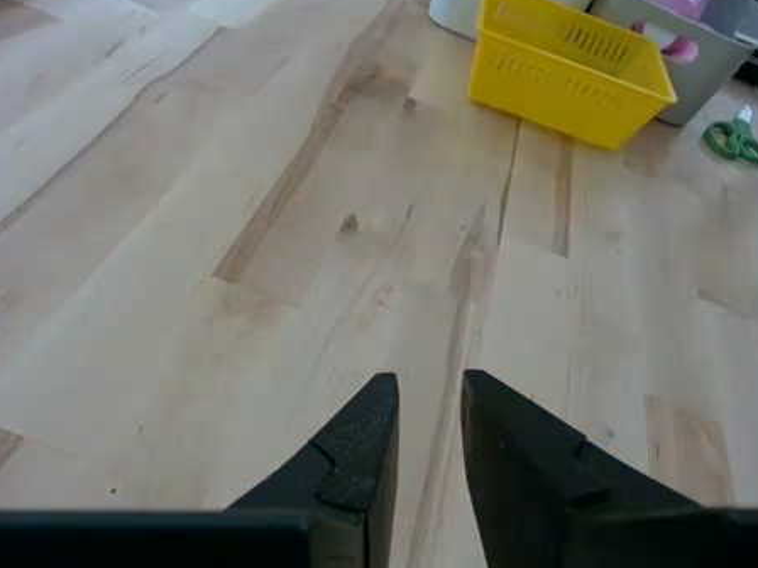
How far forward of the tool tip is the yellow tray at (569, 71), along the tool axis?
(A) 8.2 inches
(B) 12.5 inches
-> (B)
How far to the side of the end effector does the yellow tray lie?
(A) left 4.8 inches
(B) right 4.8 inches
-> (B)
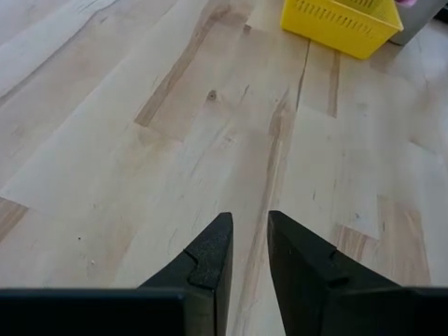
How far forward of the tool tip is the yellow tray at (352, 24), along the tool axis?
(A) 3.2 inches
(B) 24.3 inches
(C) 6.3 inches
(D) 12.4 inches
-> (D)
How far to the side of the end effector does the yellow tray lie?
(A) right 5.9 inches
(B) left 5.9 inches
-> (A)
